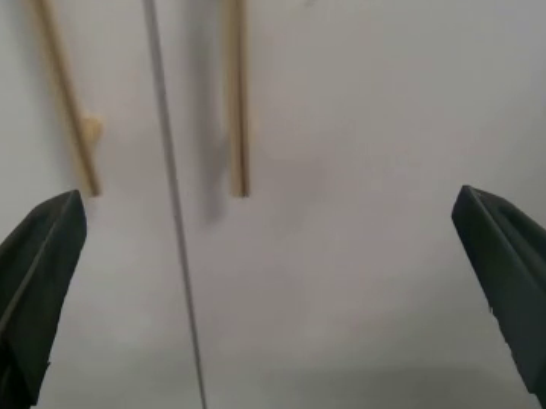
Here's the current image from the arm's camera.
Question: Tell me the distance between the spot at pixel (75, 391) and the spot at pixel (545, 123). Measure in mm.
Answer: 431 mm

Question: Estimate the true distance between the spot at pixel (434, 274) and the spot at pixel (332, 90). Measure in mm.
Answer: 173 mm

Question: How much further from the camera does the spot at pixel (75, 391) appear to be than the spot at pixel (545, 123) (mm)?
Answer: 169 mm

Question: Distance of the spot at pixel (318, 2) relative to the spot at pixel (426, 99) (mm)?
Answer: 78 mm

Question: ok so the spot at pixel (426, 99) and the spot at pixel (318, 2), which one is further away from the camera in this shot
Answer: the spot at pixel (426, 99)

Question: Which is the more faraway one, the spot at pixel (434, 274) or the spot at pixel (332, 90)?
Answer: the spot at pixel (434, 274)

